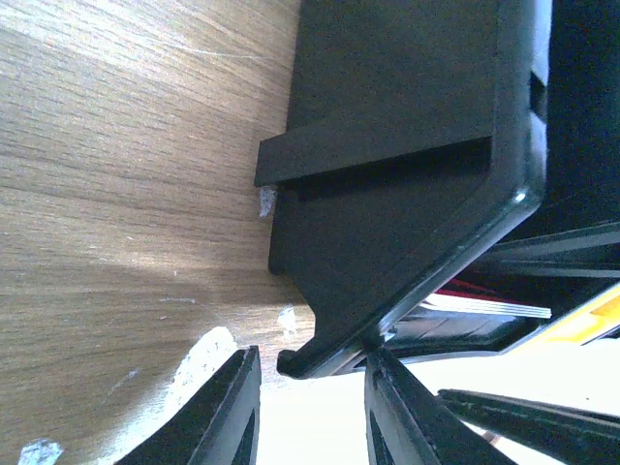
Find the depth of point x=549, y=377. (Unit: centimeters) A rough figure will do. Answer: In this image, the depth of point x=549, y=377 is roughly 30 centimeters.
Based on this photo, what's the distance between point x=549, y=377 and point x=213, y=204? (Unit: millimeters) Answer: The vector from point x=549, y=377 to point x=213, y=204 has a length of 318 millimeters.
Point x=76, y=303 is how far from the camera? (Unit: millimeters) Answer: The camera sees point x=76, y=303 at a depth of 85 millimeters.
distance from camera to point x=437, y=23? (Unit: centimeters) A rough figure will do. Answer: The camera is separated from point x=437, y=23 by 8 centimeters.
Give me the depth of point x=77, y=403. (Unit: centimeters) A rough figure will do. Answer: Point x=77, y=403 has a depth from the camera of 8 centimeters.
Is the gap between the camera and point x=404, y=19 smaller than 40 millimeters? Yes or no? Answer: No.
